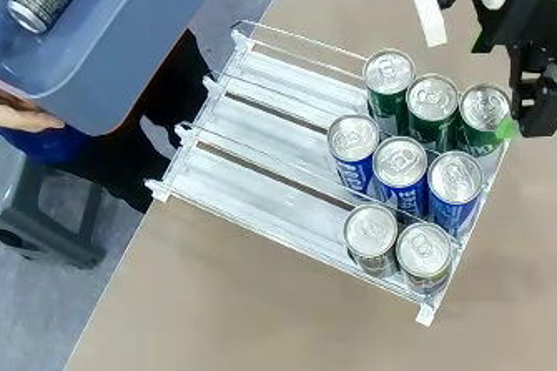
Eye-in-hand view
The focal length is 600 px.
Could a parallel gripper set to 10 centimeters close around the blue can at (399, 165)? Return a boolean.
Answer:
true
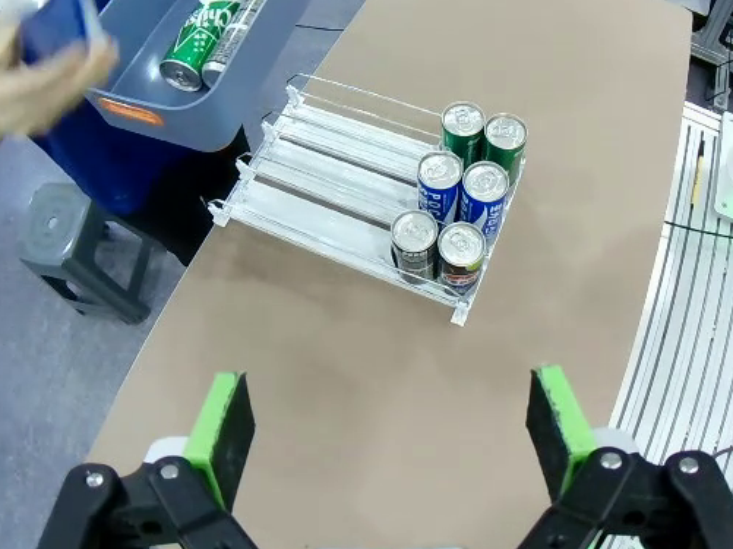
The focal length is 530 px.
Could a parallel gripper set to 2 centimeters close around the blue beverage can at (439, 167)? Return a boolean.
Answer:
false
